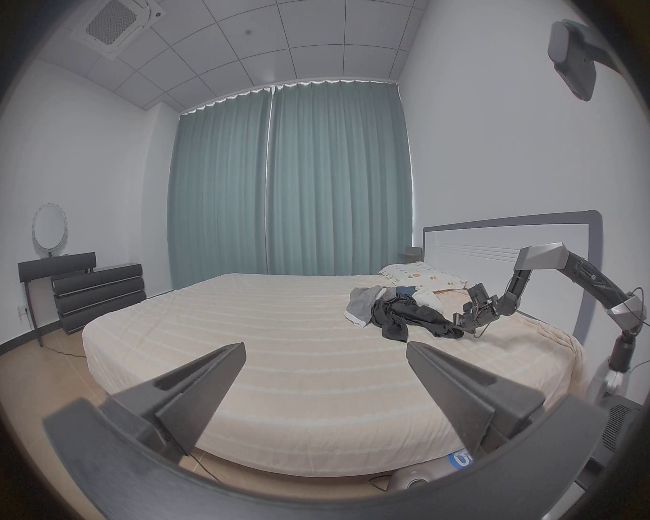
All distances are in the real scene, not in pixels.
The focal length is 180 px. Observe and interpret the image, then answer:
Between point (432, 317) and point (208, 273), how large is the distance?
8.243ft

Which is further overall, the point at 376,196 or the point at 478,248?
the point at 376,196

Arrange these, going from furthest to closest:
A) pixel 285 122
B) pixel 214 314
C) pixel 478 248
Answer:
pixel 285 122, pixel 478 248, pixel 214 314

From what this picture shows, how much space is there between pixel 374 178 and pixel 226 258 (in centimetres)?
205.5

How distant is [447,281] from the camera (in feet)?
3.29

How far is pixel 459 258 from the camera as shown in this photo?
3.356 ft

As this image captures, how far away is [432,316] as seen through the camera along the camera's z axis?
618 mm

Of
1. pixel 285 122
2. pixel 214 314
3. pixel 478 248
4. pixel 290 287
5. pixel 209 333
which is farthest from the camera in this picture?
pixel 285 122

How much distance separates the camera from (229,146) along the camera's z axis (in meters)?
1.88

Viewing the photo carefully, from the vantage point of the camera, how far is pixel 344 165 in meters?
1.85

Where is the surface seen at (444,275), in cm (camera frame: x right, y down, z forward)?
(81.1, 10.3, 104.6)

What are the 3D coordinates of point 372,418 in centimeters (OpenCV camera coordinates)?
(9.5, 31.1, 26.3)

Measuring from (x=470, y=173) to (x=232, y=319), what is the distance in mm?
1584

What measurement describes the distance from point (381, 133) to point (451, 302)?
2.00 metres

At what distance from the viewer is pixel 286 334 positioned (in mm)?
602

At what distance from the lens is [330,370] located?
41.6 centimetres

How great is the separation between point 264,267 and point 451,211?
6.432ft

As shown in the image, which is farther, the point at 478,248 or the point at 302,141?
the point at 302,141

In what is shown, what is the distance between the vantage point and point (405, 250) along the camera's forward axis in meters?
1.93

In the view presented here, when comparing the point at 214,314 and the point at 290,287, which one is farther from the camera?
the point at 290,287

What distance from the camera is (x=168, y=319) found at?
2.018 feet

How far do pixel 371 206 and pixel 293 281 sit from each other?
1.20 metres

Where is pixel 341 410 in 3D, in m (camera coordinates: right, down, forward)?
(0.035, 0.307, 0.289)
